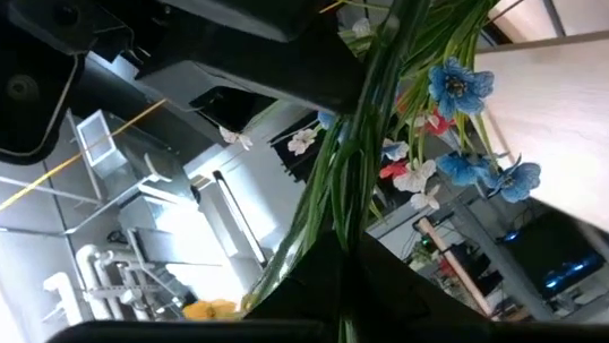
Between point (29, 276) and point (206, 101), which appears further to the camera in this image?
point (29, 276)

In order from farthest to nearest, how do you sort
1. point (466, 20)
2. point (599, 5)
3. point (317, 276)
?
point (599, 5) → point (466, 20) → point (317, 276)

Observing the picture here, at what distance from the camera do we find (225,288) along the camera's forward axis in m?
3.26

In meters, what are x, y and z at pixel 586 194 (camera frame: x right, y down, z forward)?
(0.270, 0.022, 0.342)

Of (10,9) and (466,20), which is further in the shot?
(466,20)

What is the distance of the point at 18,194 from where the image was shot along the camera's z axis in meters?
2.60

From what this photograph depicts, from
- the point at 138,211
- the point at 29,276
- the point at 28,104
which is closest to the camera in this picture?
the point at 28,104

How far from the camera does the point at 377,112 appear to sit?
0.295 feet

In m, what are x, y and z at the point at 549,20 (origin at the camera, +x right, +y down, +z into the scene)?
(0.310, -0.190, 0.461)

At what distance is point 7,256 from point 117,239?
811 mm

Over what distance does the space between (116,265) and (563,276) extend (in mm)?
3157

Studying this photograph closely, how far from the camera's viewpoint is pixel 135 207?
10.246 ft

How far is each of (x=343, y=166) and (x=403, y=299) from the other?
0.127 ft

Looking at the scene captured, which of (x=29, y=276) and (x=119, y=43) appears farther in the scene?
(x=29, y=276)

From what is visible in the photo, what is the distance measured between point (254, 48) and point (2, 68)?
0.261 ft

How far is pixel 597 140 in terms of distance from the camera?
284mm

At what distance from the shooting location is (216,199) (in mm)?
3446

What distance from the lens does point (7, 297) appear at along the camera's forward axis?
2.22m

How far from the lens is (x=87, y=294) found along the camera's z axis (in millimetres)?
2430

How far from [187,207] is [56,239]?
1.04 m

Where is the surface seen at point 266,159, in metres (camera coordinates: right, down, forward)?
(-0.348, -0.112, 3.389)

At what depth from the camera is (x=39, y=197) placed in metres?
2.72

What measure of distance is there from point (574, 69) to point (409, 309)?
0.28 m
